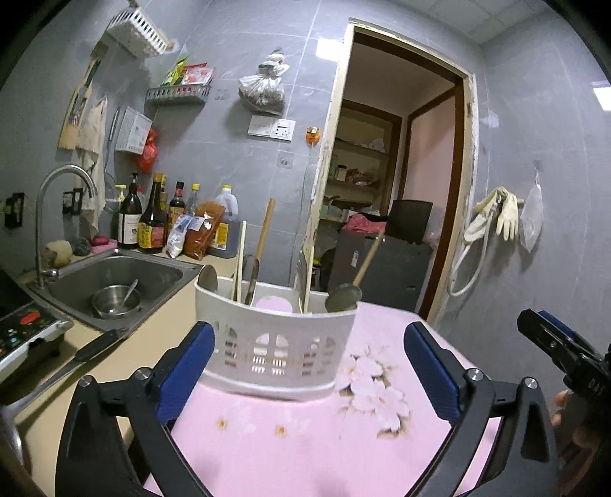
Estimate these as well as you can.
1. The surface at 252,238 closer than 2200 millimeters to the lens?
Yes
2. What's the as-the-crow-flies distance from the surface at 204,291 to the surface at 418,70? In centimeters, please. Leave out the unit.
216.3
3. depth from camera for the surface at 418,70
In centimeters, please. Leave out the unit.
130.0
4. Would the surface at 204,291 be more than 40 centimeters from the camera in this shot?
No
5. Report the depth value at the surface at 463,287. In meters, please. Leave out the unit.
0.980
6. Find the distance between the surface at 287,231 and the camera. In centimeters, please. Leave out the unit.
89.0
